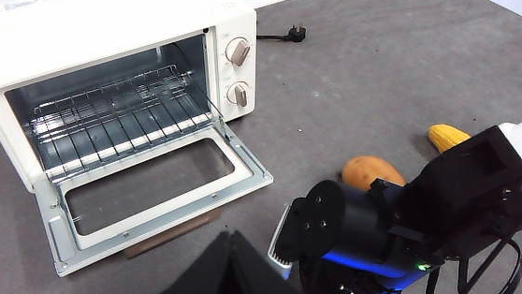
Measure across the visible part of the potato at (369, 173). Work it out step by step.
True span ~ 7.5 cm
Edges: (341, 173), (399, 173)
Apparent span = 399 - 341 = 58 px
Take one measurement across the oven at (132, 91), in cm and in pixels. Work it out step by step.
True span ~ 35.7 cm
Edges: (4, 149), (254, 38)
Apparent span = sqrt((254 - 4)**2 + (149 - 38)**2) = 274 px
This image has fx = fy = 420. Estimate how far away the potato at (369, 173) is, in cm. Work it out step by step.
Distance = focal length * true span / apparent span = 420 * 7.5 / 58 = 54.3 cm
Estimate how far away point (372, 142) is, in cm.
68.1
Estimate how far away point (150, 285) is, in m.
0.520
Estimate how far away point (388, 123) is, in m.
0.713
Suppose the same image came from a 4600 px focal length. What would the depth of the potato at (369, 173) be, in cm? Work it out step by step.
Distance = focal length * true span / apparent span = 4600 * 7.5 / 58 = 594.8 cm
